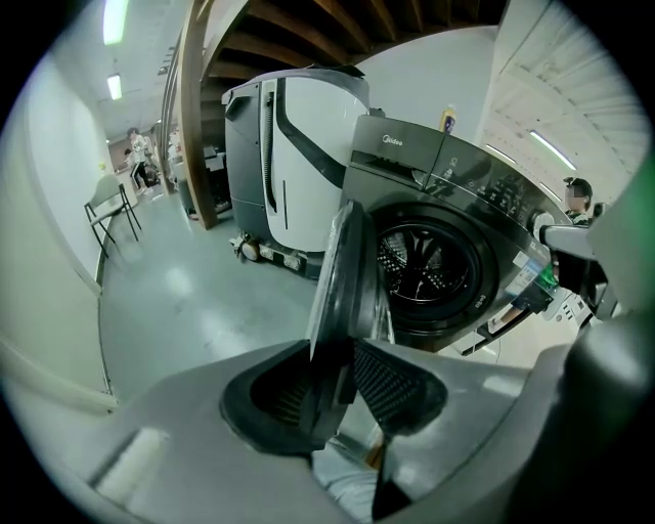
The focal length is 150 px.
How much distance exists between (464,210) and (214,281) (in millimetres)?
1221

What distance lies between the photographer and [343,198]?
0.425 meters

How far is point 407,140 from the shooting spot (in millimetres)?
255

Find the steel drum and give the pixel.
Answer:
[430, 267]

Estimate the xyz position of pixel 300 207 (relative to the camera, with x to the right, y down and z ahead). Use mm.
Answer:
(-126, -247, 653)

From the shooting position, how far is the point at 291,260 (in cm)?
92.8

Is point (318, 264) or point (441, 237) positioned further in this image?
point (318, 264)

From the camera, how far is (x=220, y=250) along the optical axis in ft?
3.496

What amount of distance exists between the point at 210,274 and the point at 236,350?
0.572 m

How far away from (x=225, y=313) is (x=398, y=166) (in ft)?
3.240

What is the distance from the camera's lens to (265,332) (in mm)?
713

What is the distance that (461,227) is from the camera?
0.933 feet

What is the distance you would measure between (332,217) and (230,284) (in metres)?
0.750

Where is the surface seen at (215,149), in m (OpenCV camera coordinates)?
(-1.094, -1.095, 1.092)

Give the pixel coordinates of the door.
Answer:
(345, 276)

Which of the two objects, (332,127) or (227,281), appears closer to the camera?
(332,127)

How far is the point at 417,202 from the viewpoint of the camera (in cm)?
31.2

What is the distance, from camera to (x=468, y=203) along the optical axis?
248 millimetres

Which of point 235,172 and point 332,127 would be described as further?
point 235,172
